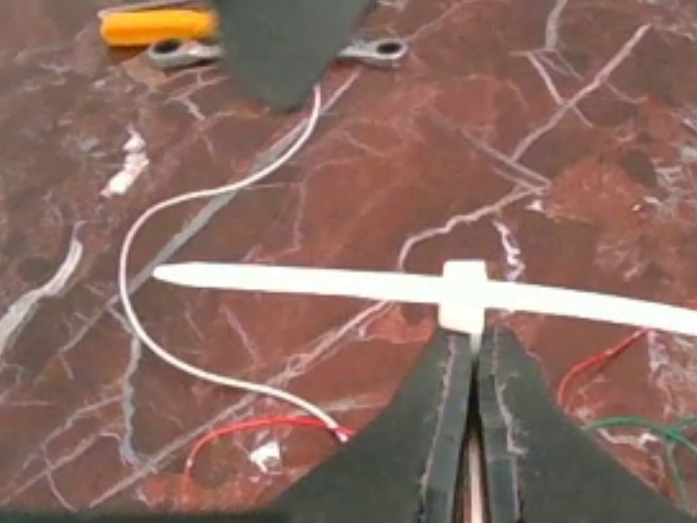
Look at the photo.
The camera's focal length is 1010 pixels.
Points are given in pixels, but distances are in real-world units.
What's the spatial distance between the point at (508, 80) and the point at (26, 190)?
approx 23.0 cm
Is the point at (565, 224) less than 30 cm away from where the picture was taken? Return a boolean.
False
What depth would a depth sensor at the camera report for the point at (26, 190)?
The camera is 46.9 cm from the point at (26, 190).
